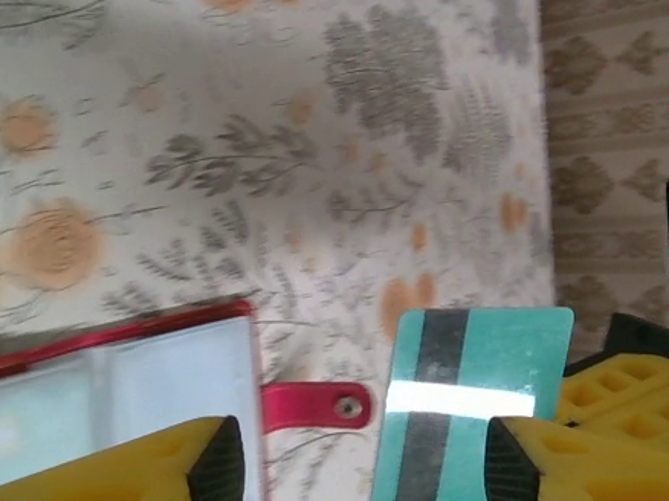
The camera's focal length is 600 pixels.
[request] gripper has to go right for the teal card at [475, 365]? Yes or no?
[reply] Yes.
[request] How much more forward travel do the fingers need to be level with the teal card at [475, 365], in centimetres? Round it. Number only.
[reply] 4
